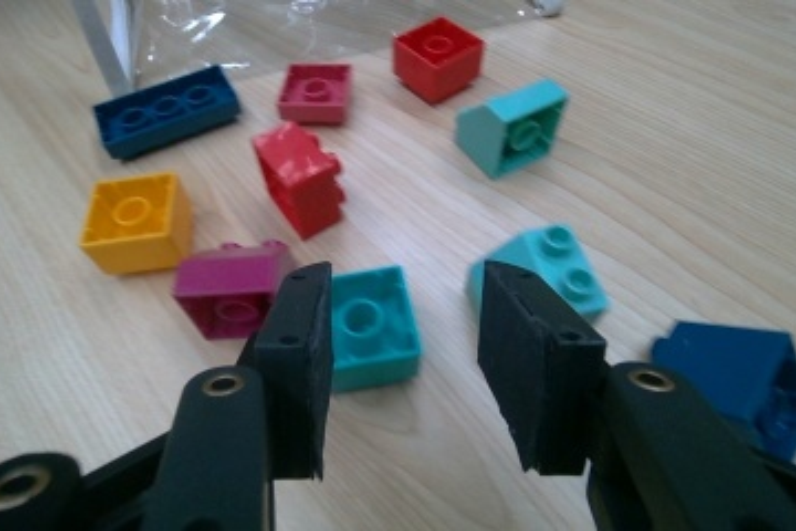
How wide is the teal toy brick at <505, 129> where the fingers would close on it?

Close to 4.2cm.

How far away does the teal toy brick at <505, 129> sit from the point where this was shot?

I'd say 18.2cm.

